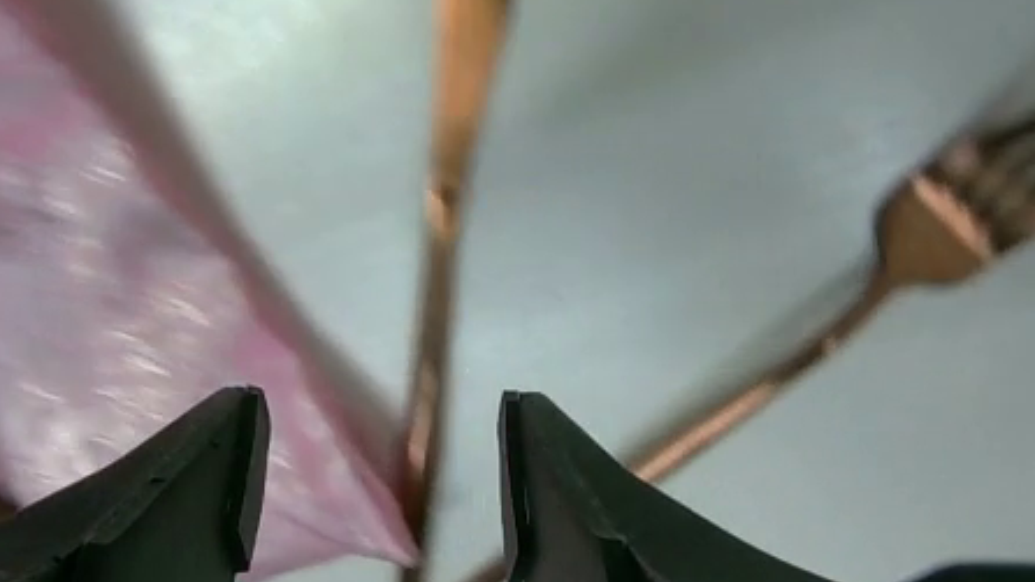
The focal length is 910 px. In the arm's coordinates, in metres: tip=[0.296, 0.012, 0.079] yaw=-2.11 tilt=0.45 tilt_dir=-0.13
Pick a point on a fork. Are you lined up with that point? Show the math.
Fork: pixel (1001, 186)
Spot straight below the gripper: (446, 252)
Offset right in the image ≈ 0.110 m
Offset up in the image ≈ 0.024 m
Image right, in the arm's axes = (cos(yaw), sin(yaw)) = (cos(-2.11), sin(-2.11)) = (-0.513, -0.858)
Image up, in the arm's axes = (-sin(yaw), cos(yaw)) = (0.858, -0.513)
Move = offset right × image right + offset up × image up = 0.110 × (-0.513, -0.858) + 0.024 × (0.858, -0.513) = (-0.036, -0.107) m
Target = tip + move = (0.296, 0.012) + (-0.036, -0.107) = (0.260, -0.095) m
Length of the move = √((-0.036)² + (-0.107)²) = 0.113 m
Lined up (within 0.02 m)? 0.113 ≥ 0.02, so no
